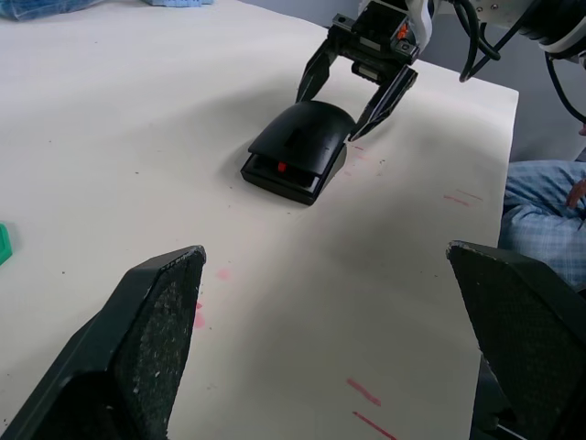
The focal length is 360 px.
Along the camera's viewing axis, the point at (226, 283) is 18cm out.
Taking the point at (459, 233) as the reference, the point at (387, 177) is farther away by 4cm.
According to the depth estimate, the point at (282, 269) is 20cm from the camera.
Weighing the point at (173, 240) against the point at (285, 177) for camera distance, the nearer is the point at (173, 240).
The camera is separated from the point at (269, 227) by 23cm.
